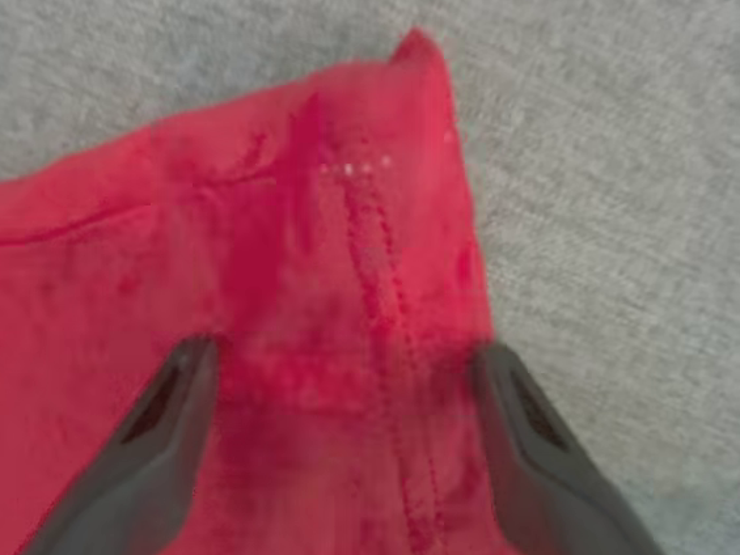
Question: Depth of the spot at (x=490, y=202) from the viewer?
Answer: 10.2 centimeters

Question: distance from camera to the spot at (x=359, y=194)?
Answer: 9.2 centimeters

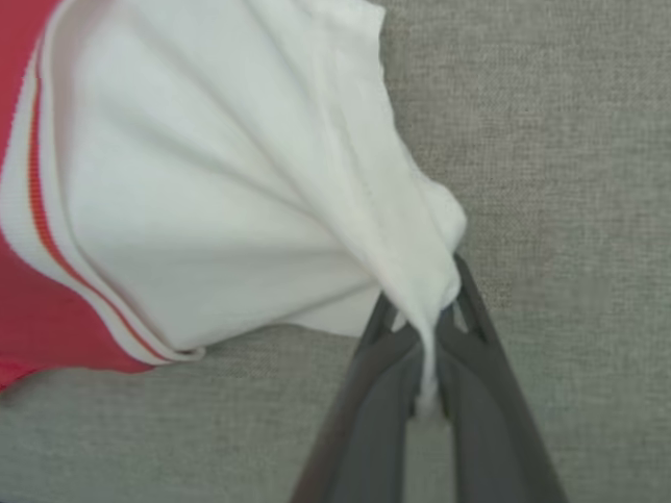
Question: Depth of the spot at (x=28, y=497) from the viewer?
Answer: 18.4 centimeters

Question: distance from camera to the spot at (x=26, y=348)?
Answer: 17.1 centimeters

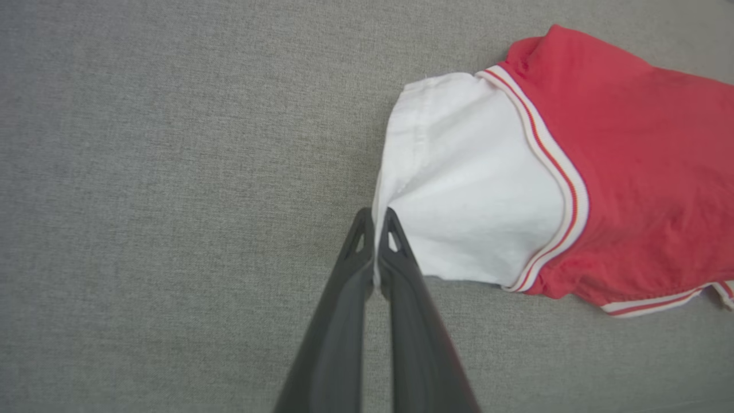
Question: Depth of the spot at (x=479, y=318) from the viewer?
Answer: 17.2 centimeters

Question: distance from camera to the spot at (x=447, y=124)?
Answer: 14.6 centimeters

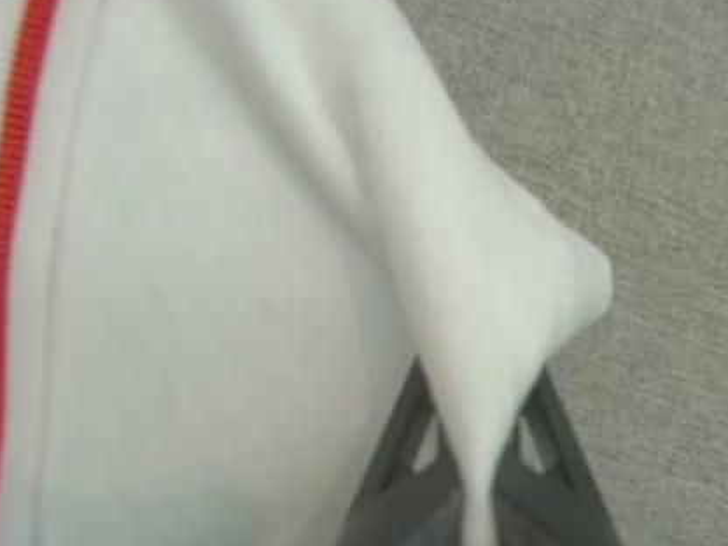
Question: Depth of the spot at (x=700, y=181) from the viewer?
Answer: 16.6 centimeters

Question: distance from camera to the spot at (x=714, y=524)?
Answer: 15.2 centimeters

